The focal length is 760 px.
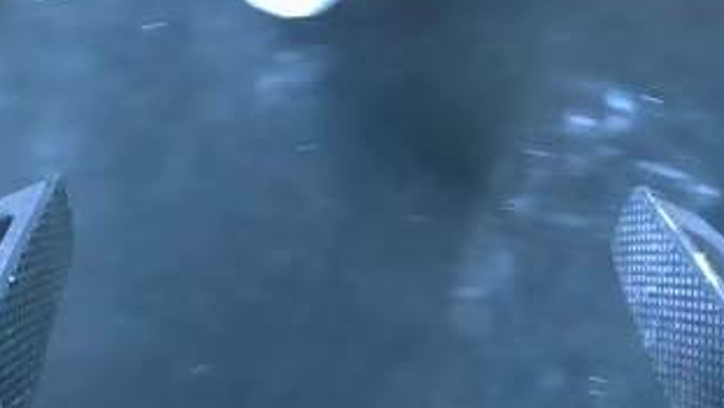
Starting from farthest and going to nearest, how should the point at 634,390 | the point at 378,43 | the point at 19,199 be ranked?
the point at 378,43 → the point at 634,390 → the point at 19,199

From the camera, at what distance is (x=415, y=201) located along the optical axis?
0.238 meters

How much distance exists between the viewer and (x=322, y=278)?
0.773 ft

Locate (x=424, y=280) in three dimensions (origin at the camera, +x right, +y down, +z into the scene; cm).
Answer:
(1.9, 2.4, 23.4)

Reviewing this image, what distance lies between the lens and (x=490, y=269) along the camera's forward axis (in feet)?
0.766

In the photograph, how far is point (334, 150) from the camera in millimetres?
242

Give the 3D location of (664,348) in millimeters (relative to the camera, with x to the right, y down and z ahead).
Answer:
(44, 21, 115)

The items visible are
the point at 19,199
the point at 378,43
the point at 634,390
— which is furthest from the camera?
the point at 378,43

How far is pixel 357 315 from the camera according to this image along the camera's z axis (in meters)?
0.233

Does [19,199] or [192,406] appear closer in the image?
[19,199]

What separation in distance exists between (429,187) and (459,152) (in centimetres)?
1.4

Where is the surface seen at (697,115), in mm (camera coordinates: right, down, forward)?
(99, -26, 237)

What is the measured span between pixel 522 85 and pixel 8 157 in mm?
170

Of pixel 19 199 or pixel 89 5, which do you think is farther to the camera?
pixel 89 5

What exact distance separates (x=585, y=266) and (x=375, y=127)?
7.6 cm

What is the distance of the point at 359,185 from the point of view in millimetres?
240

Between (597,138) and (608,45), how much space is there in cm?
2.9

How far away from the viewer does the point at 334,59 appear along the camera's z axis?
247mm

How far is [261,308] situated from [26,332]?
0.132 metres

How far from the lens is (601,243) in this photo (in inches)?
9.18

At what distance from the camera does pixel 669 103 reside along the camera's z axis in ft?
0.783

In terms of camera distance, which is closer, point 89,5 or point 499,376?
point 499,376

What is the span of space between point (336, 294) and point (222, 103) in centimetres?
7.3
